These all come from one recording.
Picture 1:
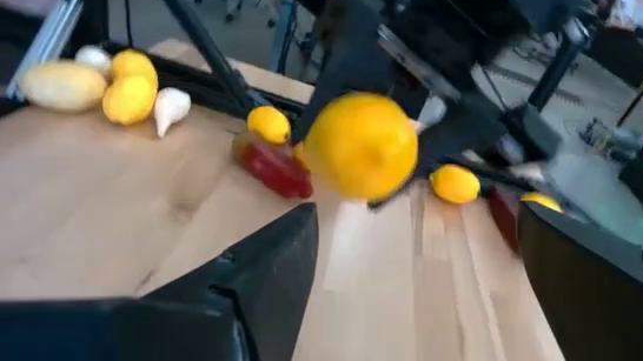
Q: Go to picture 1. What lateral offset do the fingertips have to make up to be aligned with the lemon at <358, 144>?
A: For the lemon at <358, 144>: 1.8 cm left.
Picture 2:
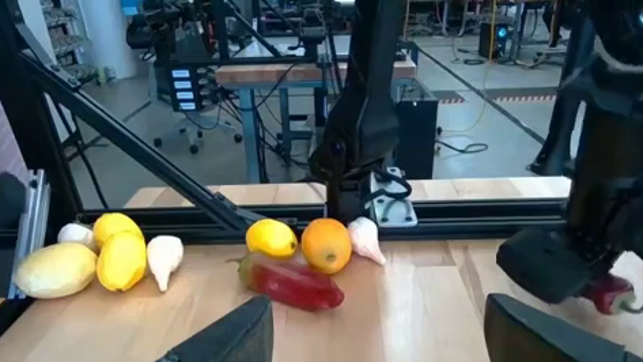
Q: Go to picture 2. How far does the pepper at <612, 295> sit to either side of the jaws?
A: 25.6 cm right, roughly.
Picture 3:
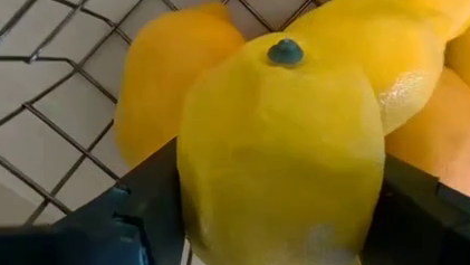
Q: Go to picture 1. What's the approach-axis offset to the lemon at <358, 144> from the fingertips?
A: The lemon at <358, 144> is 7.1 cm ahead.
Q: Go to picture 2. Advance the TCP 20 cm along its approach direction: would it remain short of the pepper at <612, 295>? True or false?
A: True.
